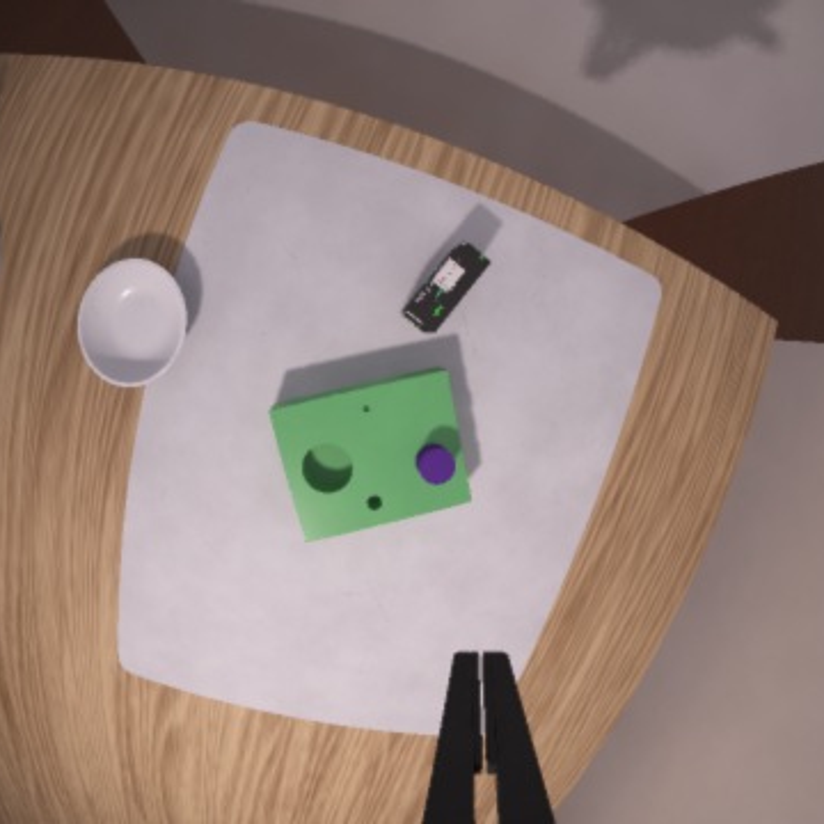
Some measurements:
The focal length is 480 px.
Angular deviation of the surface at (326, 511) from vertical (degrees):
90
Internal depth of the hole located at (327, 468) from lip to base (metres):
0.021
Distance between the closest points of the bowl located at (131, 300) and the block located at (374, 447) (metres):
0.085
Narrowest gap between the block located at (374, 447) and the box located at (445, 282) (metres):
0.029
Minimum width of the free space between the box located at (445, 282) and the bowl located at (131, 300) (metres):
0.168
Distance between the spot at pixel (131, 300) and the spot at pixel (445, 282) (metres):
0.258
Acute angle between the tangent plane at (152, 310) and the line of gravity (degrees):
88
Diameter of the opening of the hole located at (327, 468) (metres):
0.039
